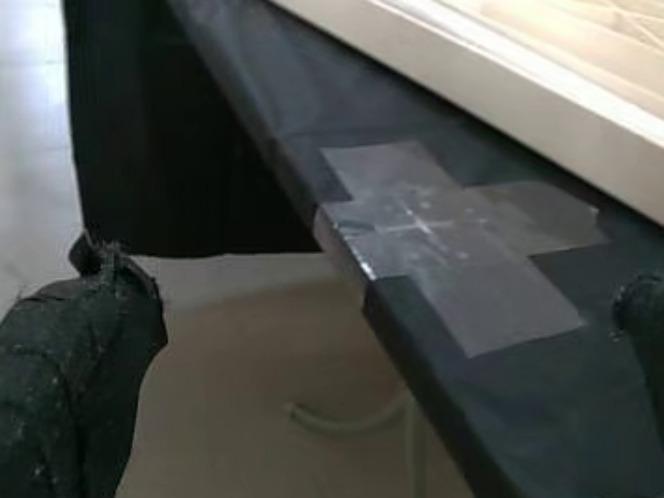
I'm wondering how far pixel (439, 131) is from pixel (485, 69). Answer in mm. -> 40
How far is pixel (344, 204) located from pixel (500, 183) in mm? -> 80
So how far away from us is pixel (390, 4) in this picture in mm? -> 448
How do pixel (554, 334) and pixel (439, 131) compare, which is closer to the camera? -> pixel (554, 334)
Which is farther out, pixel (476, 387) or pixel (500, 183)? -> pixel (500, 183)
